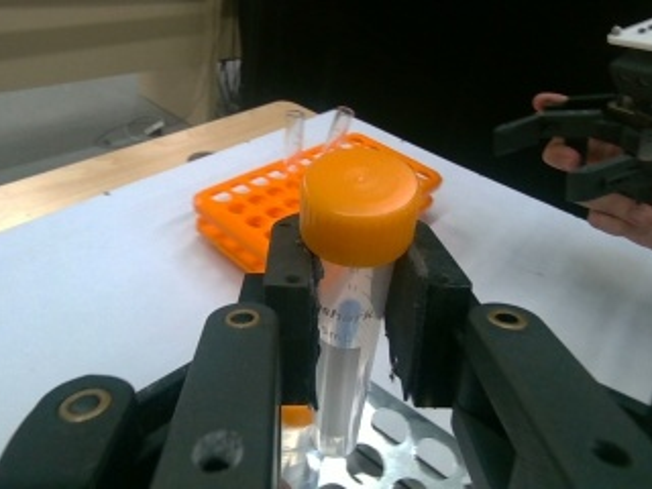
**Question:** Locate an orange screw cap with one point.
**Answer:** (x=357, y=208)

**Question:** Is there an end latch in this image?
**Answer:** No

